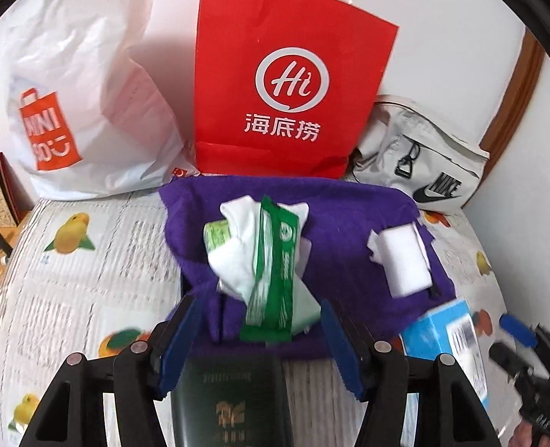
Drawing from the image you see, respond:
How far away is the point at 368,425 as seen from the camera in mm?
41

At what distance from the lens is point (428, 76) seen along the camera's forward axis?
1.100 feet

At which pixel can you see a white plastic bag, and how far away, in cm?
(84, 99), 13.8 cm

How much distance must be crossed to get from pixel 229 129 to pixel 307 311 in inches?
9.20

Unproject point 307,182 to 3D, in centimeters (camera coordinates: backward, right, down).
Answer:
(-31.1, 4.4, -5.4)

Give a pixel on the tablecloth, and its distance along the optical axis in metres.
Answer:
(84, 280), 0.189 metres

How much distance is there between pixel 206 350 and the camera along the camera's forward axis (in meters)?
0.167

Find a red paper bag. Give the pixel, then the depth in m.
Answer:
(287, 87), 0.243 m

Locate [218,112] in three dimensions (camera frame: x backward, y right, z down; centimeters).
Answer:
(-26.5, -6.8, -13.8)

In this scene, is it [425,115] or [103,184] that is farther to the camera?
[425,115]

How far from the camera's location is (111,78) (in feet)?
0.475

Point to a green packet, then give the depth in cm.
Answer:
(275, 264), 20.1 cm

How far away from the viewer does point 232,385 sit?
121 millimetres

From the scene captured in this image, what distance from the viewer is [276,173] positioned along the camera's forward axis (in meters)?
0.340

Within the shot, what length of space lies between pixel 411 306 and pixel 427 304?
0.022 meters

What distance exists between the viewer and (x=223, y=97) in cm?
24.9

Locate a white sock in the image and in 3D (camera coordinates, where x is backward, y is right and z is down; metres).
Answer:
(237,241), at (-0.189, -0.030, 0.015)

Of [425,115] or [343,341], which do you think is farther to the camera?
[425,115]

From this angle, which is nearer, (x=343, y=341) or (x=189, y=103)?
(x=343, y=341)

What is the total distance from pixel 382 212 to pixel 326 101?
190 mm

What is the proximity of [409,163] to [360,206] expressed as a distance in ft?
0.380

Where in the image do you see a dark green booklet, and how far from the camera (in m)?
(234, 407), 0.112 m

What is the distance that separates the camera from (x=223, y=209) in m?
0.203
